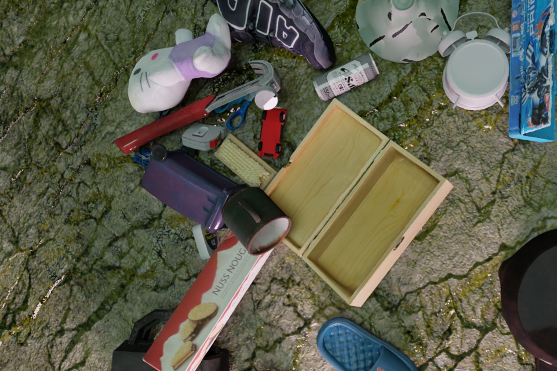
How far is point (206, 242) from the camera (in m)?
0.912
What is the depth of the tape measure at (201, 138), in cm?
92.5
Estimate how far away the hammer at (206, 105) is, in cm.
91.0
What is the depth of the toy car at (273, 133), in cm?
92.2
